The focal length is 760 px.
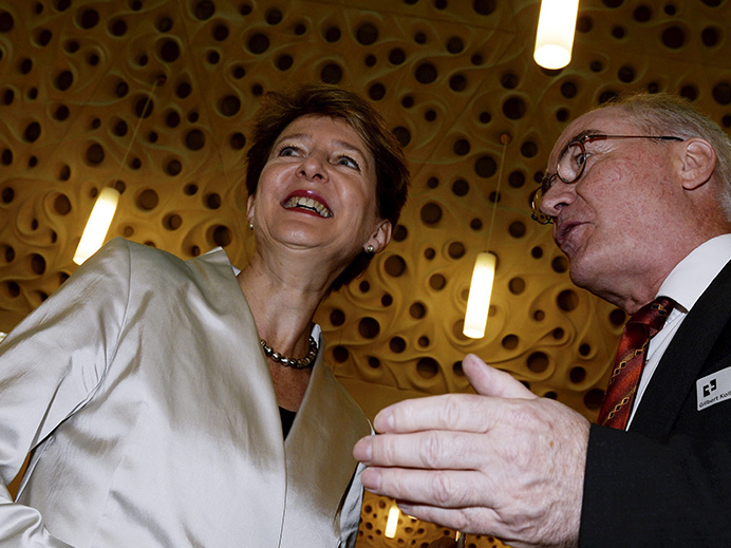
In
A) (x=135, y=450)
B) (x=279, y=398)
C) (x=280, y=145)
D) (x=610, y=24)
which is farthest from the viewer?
(x=610, y=24)

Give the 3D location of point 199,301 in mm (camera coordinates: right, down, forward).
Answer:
(-361, 60, 1676)

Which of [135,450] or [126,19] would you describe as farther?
[126,19]

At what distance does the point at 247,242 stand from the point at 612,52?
10.9 ft

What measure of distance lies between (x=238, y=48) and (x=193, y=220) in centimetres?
150

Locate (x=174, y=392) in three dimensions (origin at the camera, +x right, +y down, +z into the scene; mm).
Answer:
(-367, 228, 1488)

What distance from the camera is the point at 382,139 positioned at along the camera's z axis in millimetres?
2324

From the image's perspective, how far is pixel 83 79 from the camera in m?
6.64

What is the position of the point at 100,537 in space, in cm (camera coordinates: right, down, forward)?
(-45, 45, 132)

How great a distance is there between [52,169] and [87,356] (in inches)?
230

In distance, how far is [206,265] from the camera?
1873mm

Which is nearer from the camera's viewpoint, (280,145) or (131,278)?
(131,278)

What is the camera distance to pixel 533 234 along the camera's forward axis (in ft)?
20.5

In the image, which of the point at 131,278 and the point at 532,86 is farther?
the point at 532,86

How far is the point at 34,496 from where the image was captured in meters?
1.39

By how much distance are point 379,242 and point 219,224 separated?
4.44m

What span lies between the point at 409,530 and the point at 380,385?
10.6 ft

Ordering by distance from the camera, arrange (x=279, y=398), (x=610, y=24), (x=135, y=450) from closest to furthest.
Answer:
1. (x=135, y=450)
2. (x=279, y=398)
3. (x=610, y=24)

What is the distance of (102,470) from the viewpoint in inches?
54.4

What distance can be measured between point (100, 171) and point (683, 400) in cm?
628

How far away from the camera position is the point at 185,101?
6594 mm

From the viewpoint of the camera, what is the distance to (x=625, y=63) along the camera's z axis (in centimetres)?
585

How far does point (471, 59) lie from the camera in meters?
6.10
